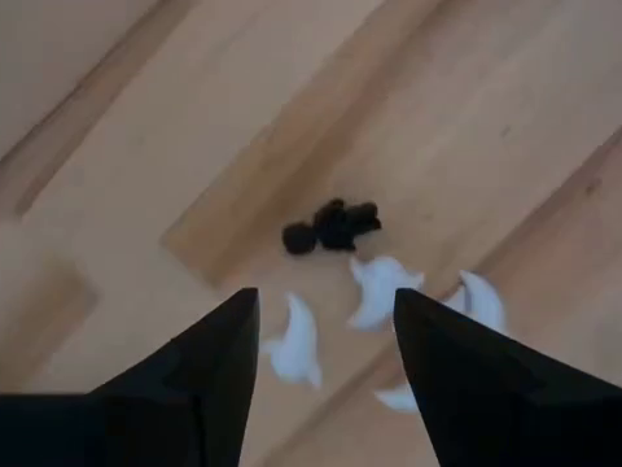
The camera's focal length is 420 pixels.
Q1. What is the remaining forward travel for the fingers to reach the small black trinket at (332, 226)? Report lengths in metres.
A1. 0.046

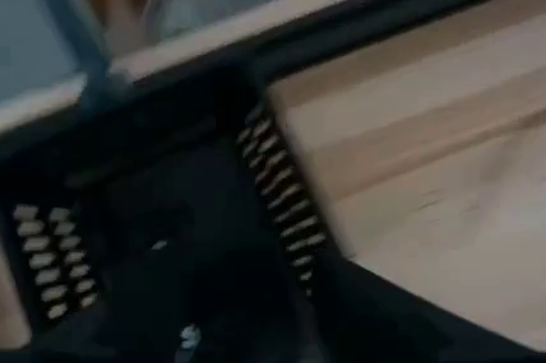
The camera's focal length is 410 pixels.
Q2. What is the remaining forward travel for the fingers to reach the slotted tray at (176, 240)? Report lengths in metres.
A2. 0.079

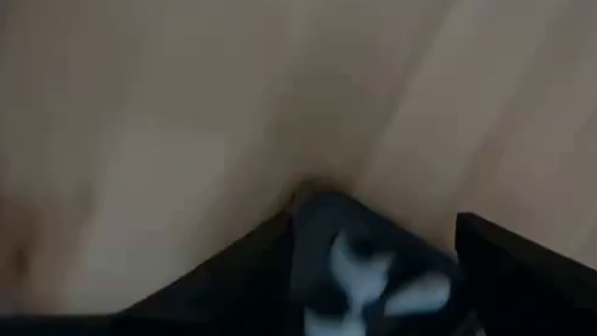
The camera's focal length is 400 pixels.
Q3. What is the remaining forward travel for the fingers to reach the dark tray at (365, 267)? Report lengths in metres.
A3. 0.044

